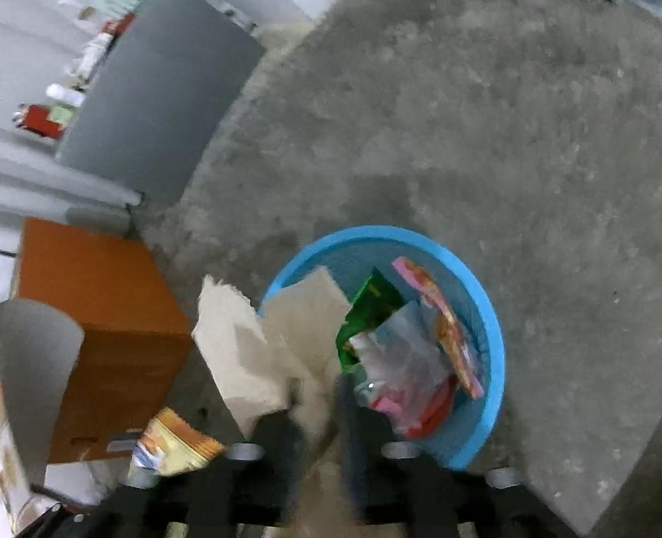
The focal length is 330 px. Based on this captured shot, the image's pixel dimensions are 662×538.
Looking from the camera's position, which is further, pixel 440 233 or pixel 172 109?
pixel 172 109

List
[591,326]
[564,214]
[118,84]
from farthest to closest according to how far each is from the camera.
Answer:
[118,84]
[564,214]
[591,326]

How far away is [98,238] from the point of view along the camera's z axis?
2.451 ft

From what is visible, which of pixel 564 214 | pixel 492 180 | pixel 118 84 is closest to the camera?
pixel 564 214

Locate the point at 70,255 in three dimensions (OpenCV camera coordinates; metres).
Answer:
(-0.582, -0.049, 0.584)

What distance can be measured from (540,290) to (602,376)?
15.0 cm

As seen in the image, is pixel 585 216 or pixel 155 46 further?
pixel 155 46

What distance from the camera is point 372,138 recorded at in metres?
0.587

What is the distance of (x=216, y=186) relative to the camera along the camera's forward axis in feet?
2.645

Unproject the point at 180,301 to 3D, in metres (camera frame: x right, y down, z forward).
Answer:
(-0.377, 0.075, 0.775)

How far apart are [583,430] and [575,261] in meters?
0.229

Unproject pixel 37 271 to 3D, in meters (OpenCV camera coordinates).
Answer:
(-0.563, -0.015, 0.458)

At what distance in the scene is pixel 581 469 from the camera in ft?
0.954

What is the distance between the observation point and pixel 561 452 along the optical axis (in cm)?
31.5

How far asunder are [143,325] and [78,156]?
1.516 ft

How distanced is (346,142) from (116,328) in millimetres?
559

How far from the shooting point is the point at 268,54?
86.0 cm

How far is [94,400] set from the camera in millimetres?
529

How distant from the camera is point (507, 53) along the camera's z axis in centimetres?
47.6

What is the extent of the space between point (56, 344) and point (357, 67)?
2.633ft

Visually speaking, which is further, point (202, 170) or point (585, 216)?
point (202, 170)

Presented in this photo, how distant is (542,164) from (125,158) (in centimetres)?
89.3

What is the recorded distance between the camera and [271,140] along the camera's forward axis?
0.735 metres
